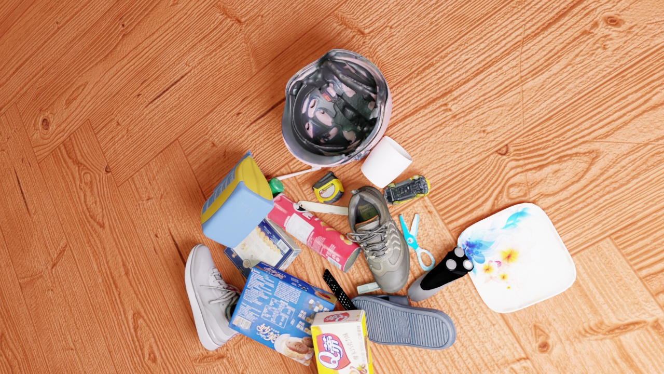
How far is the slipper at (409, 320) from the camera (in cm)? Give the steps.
Edge pixels: (357, 308), (450, 318)
Physical span across the view ≈ 19.5 cm
Span in the image = √((450 - 357)² + (318 - 308)²) = 94 px
Focal length ≈ 480 px
Depth = focal length × physical span / span in the image = 480 × 19.5 / 94 = 99.6 cm
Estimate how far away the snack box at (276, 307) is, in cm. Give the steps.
Edge pixels: (249, 273), (332, 310)
Physical span across the view ≈ 20.8 cm
Span in the image = √((332 - 249)² + (310 - 273)²) = 91 px
Depth = focal length × physical span / span in the image = 480 × 20.8 / 91 = 109.7 cm
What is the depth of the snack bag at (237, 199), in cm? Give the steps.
Edge pixels: (262, 172), (205, 236)
Physical span across the view ≈ 20.4 cm
Span in the image = √((262 - 205)² + (236 - 172)²) = 86 px
Depth = focal length × physical span / span in the image = 480 × 20.4 / 86 = 113.9 cm
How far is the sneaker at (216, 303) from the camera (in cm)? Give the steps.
Edge pixels: (197, 244), (223, 344)
Physical span across the view ≈ 25.7 cm
Span in the image = √((223 - 197)² + (344 - 244)²) = 103 px
Depth = focal length × physical span / span in the image = 480 × 25.7 / 103 = 119.8 cm
